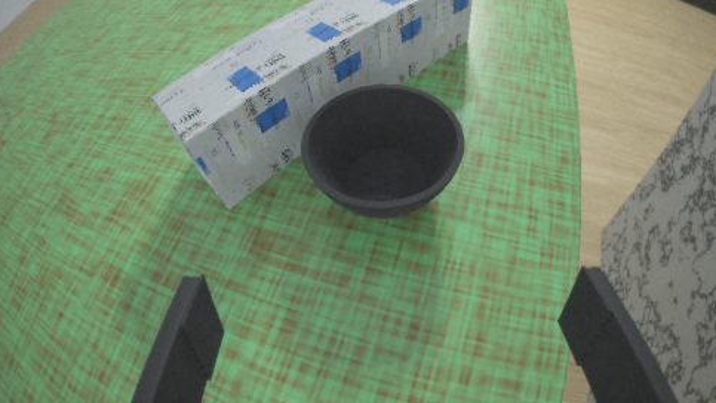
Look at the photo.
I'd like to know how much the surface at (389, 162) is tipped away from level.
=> 0 deg
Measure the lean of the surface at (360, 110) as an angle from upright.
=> 20 deg
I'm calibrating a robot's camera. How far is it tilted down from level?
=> 57 deg
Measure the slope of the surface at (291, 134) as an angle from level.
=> 90 deg
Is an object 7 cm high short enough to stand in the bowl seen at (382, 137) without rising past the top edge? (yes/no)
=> no
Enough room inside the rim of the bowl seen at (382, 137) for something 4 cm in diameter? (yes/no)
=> yes
